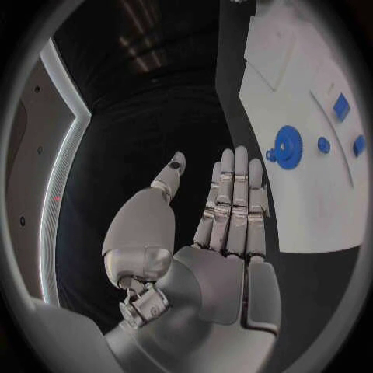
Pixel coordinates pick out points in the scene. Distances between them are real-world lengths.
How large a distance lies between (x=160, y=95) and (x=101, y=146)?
2.527 ft

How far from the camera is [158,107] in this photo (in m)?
0.893

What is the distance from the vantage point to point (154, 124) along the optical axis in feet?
2.735

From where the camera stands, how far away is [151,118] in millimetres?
865

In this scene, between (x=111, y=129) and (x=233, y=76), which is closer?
(x=233, y=76)

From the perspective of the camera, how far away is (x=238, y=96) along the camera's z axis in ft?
0.904

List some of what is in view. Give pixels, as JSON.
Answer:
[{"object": "blue gear", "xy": [288, 147]}]

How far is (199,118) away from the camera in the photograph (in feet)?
2.607

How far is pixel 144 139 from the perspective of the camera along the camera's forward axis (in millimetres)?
800

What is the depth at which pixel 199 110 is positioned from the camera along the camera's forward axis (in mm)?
821

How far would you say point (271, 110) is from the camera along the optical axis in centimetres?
14.8

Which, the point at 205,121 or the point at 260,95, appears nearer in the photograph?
the point at 260,95

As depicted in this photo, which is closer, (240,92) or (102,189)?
(240,92)

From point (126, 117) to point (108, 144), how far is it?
0.998 ft

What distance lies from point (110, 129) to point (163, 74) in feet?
2.491

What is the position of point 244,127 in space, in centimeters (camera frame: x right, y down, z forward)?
(17.4, -14.7, 28.1)

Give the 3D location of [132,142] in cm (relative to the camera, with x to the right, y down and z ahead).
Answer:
(-47.8, -30.4, 81.6)

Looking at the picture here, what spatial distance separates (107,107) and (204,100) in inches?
52.37
